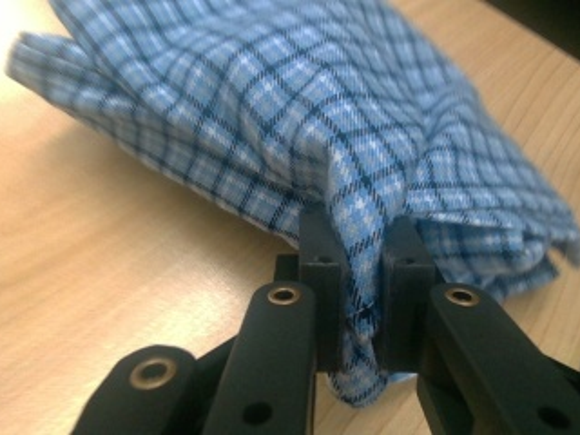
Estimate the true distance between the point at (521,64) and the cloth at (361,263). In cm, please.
roughly 22.5 cm
